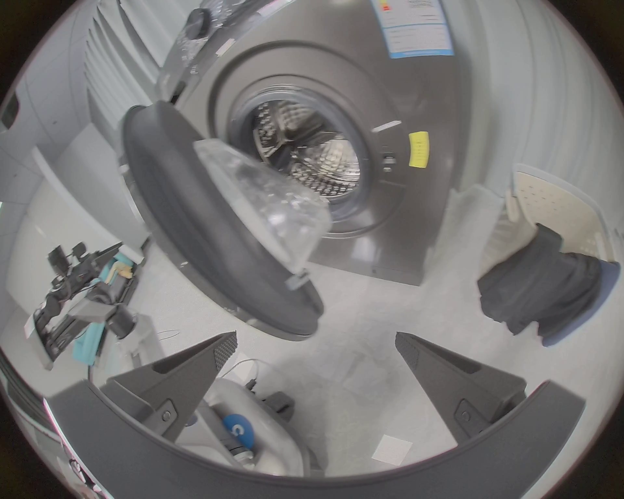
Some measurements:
Query: Please tell me the depth of the spot at pixel (344, 96) as seen from the camera.
Result: Roughly 175 millimeters
Query: Measure the spot at pixel (332, 307) to the spot at pixel (464, 222), straight line.
Result: Roughly 669 millimeters
Query: distance from camera to the spot at pixel (464, 222)?
Result: Roughly 569 millimeters
